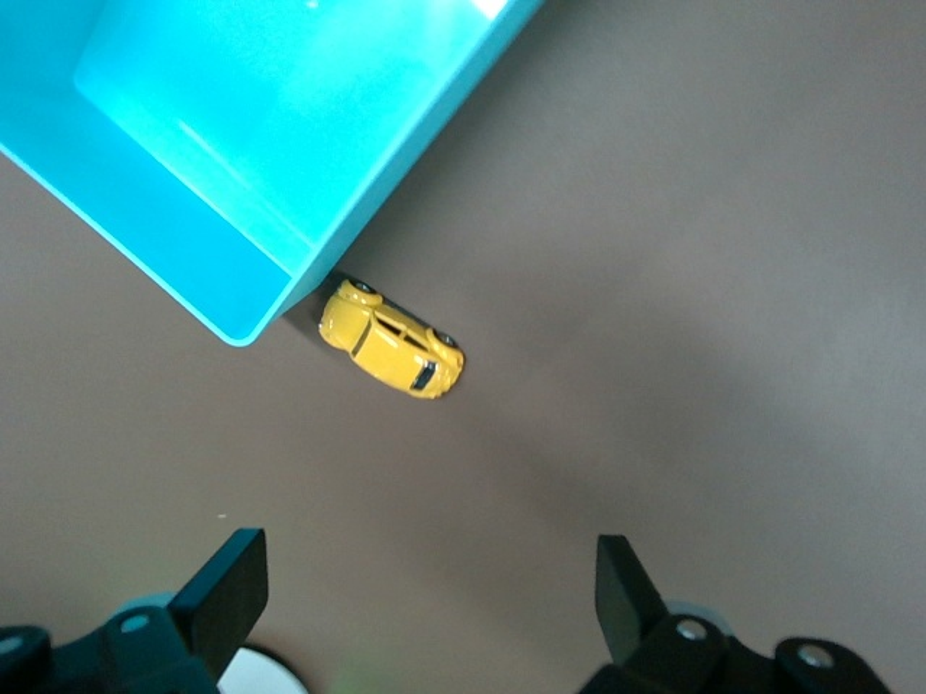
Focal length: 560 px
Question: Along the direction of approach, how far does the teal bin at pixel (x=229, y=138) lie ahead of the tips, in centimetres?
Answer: Looks like 23.9 cm.

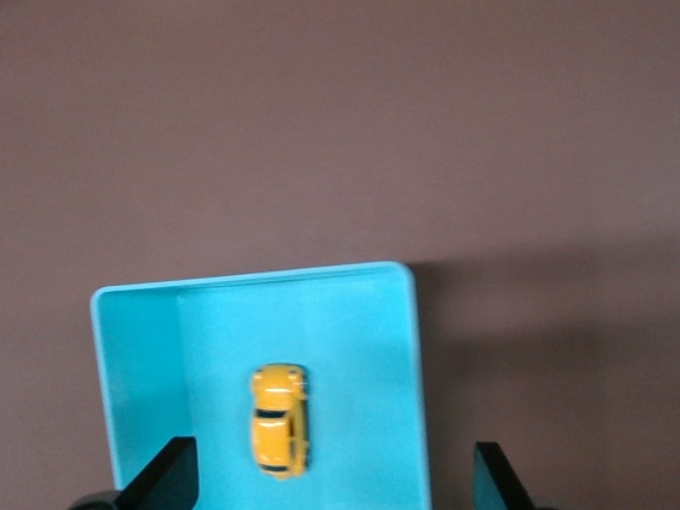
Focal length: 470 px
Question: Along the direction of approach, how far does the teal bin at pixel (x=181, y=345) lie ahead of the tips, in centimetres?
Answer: Looks like 29.2 cm.

